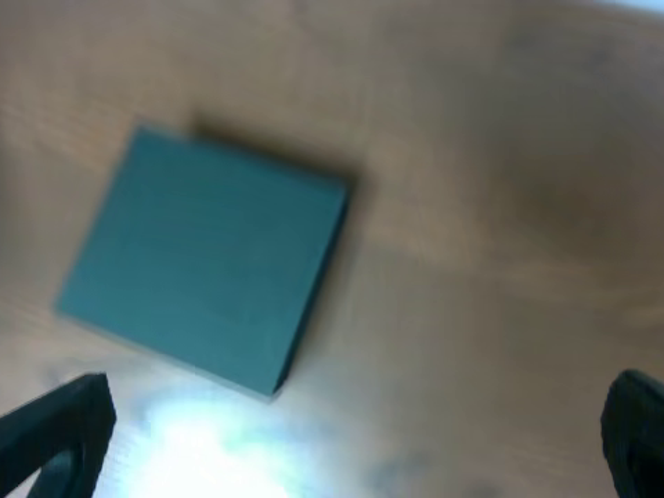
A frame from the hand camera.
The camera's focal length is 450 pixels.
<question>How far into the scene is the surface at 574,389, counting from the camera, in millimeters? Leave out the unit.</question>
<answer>421</answer>
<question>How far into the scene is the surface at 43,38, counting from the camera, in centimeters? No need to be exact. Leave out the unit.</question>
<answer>51</answer>
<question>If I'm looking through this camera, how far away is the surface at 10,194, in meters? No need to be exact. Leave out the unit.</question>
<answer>0.48</answer>
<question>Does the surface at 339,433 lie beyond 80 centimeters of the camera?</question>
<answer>no</answer>
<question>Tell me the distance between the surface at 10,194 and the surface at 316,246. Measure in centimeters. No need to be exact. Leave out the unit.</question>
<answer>36</answer>
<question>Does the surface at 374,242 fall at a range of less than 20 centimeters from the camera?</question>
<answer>no</answer>
